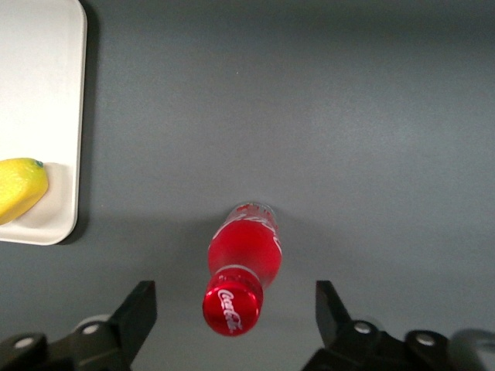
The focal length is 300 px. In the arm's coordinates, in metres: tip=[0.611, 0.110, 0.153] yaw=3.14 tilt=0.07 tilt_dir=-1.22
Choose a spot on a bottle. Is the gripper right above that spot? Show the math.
Bottle: at (244, 251)
Where the gripper would land: (232, 288)
Error right in the picture ≈ 0.006 m
Error up in the picture ≈ 0.014 m
Picture right, in the arm's axes = (cos(yaw), sin(yaw)) = (cos(3.14), sin(3.14)) = (-1.000, 0.002)
Picture up, in the arm's axes = (-sin(yaw), cos(yaw)) = (-0.002, -1.000)
Move = error right × picture right + error up × picture up = 0.006 × (-1.000, 0.002) + 0.014 × (-0.002, -1.000) = (-0.006, -0.014) m
Goal = tip + move = (0.611, 0.110) + (-0.006, -0.014) = (0.605, 0.096) m
Length of the move = √((-0.006)² + (-0.014)²) = 0.015 m
Lined up (within 0.02 m)? 0.015 < 0.02, so yes
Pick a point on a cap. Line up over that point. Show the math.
Cap: at (233, 301)
Where the gripper would land: (232, 288)
Error right in the picture ≈ 0.003 m
Error up in the picture ≈ 0.004 m
Picture right, in the arm's axes = (cos(yaw), sin(yaw)) = (cos(3.14), sin(3.14)) = (-1.000, 0.002)
Picture up, in the arm's axes = (-sin(yaw), cos(yaw)) = (-0.002, -1.000)
Move = error right × picture right + error up × picture up = 0.003 × (-1.000, 0.002) + 0.004 × (-0.002, -1.000) = (-0.003, -0.004) m
Goal = tip + move = (0.611, 0.110) + (-0.003, -0.004) = (0.608, 0.106) m
Length of the move = √((-0.003)² + (-0.004)²) = 0.005 m
Lined up to begin with (within 0.02 m)? 0.005 < 0.02, so yes
